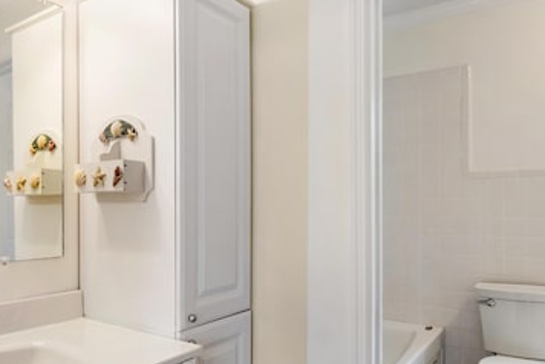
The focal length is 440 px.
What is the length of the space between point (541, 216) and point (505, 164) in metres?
0.33

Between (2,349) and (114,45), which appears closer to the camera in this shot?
(2,349)

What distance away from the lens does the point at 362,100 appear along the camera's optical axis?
1.37m

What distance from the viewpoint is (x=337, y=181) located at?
1379 millimetres

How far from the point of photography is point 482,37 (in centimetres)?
273

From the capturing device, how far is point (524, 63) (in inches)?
103

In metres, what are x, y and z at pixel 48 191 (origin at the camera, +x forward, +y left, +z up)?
(1.38, 0.75, -0.03)

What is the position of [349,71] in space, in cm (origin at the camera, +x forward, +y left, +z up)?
(139, -22, 33)

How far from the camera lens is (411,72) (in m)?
2.93

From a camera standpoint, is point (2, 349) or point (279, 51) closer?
point (2, 349)

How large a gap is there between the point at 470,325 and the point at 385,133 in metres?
1.28

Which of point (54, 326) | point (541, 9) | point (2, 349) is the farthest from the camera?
point (541, 9)

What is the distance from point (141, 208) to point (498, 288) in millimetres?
2041

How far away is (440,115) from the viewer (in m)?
2.81

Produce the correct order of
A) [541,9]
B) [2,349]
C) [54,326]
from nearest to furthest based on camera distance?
[2,349] → [54,326] → [541,9]

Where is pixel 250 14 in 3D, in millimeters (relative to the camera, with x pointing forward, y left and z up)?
(1572, 86, 573)

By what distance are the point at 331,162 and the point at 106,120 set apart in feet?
2.42

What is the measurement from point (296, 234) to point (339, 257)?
168 mm

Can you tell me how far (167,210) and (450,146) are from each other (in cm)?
206

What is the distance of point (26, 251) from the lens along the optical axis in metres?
1.32

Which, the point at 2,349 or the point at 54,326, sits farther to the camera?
the point at 54,326

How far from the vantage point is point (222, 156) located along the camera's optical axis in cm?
141

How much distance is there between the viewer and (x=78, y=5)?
1.52m
